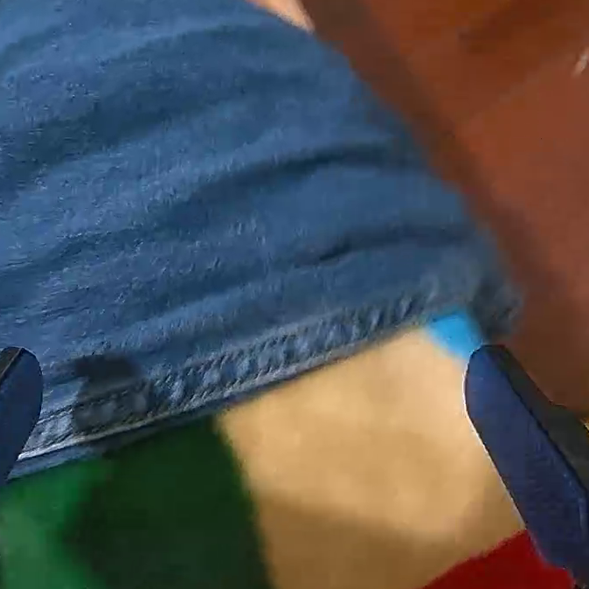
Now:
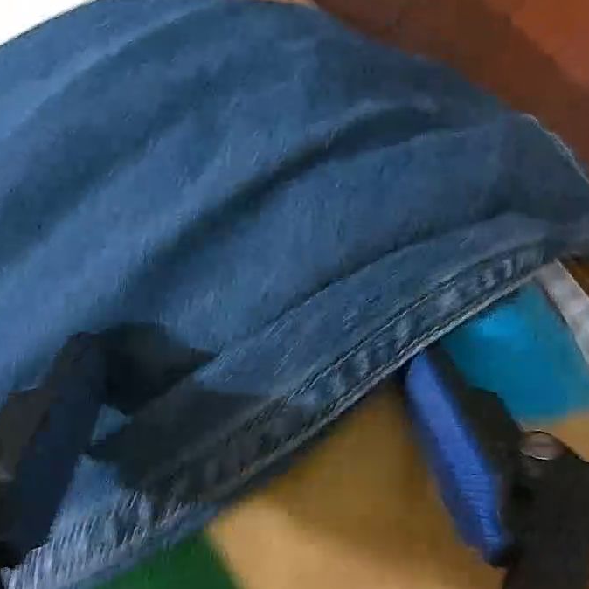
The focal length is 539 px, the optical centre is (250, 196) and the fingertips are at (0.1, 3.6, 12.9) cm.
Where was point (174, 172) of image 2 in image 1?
[233, 134]
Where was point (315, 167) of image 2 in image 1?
[333, 167]
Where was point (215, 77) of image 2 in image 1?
[281, 76]
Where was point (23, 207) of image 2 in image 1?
[102, 119]
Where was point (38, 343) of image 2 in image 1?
[79, 234]
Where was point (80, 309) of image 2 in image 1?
[129, 214]
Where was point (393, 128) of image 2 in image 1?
[391, 160]
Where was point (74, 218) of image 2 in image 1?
[144, 142]
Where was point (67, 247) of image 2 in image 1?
[134, 161]
